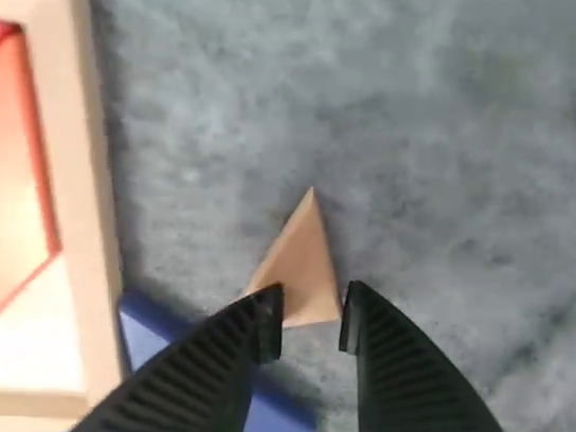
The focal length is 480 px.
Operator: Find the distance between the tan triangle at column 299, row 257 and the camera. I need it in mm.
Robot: 117 millimeters
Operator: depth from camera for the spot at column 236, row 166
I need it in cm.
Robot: 11.0 centimeters
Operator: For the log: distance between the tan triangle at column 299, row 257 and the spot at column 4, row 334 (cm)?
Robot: 8.7 centimeters
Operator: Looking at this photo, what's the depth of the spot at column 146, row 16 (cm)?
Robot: 9.7 centimeters
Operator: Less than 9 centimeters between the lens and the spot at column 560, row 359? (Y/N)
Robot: N
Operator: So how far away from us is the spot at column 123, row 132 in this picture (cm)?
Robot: 10.9 centimeters
